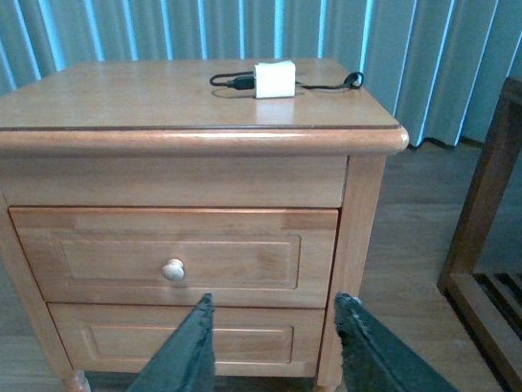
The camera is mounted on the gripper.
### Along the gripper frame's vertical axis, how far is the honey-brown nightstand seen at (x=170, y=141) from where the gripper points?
Down by 4.9 cm.

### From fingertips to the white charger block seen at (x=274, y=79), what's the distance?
About 38.8 cm.

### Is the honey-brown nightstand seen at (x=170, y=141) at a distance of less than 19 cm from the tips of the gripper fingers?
Nope.

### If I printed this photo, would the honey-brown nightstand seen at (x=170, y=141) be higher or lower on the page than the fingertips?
Higher.

